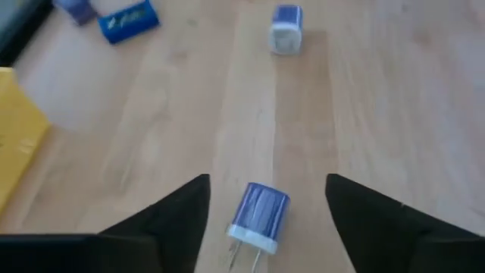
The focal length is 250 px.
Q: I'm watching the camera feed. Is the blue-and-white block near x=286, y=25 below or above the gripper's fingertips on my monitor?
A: In the camera image, the blue-and-white block near x=286, y=25 is above the gripper's fingertips.
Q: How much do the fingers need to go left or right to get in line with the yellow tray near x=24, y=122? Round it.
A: Estimate: 19 centimeters left.
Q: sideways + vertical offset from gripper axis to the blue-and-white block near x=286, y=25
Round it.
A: You'd go 3 centimeters right and 8 centimeters up.
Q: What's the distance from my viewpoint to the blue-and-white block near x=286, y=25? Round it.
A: 21 centimeters, roughly.
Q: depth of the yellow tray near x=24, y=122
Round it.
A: Around 20 centimeters.
